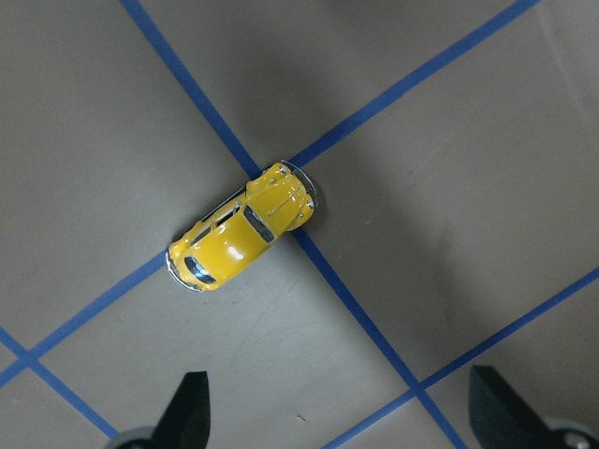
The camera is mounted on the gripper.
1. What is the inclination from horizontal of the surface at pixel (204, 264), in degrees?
23
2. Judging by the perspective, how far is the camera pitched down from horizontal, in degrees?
74
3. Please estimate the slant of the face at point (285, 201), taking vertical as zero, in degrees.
68
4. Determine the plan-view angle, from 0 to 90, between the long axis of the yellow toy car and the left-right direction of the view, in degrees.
34
